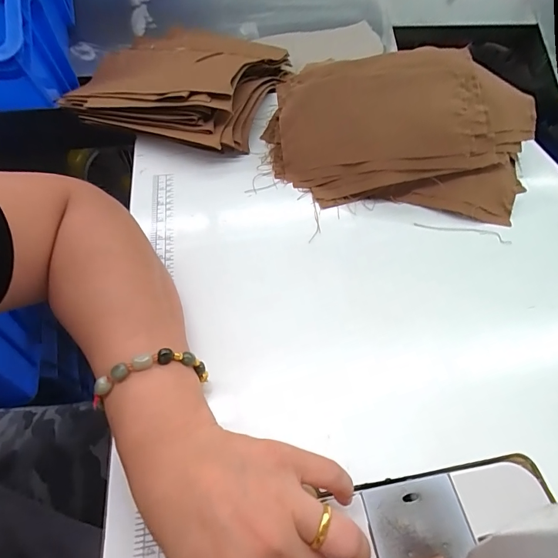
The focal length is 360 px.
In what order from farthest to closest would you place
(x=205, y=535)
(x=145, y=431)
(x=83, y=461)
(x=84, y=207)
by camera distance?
(x=83, y=461) > (x=84, y=207) > (x=145, y=431) > (x=205, y=535)

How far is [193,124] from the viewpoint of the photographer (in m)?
0.43

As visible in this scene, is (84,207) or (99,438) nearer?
(84,207)

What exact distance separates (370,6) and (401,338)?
0.74 metres

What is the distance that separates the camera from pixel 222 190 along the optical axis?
41.6 centimetres

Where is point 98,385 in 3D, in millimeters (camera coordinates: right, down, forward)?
(-112, 66, 223)

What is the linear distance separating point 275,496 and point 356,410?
1.093 feet

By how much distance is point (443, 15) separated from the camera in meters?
0.92

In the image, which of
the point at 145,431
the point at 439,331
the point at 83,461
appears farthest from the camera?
the point at 439,331

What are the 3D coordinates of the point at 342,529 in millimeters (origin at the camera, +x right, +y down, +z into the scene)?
(33, 130, 187)

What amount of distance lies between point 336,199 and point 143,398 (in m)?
0.29

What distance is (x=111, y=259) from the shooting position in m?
0.26

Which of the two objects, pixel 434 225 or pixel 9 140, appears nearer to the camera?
pixel 434 225

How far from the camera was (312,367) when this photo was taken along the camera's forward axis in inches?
19.65

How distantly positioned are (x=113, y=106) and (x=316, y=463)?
0.46 meters

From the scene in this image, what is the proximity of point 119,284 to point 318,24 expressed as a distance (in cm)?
75.8

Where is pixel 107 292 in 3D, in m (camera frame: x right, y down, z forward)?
(-0.119, 0.009, 0.249)

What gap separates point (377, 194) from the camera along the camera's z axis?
16.08 inches

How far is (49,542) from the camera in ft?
0.99

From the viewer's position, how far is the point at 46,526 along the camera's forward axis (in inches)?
11.95

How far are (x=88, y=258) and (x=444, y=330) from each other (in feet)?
1.33

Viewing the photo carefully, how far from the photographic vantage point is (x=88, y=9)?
64.3 centimetres

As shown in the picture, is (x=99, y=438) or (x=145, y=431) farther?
(x=99, y=438)
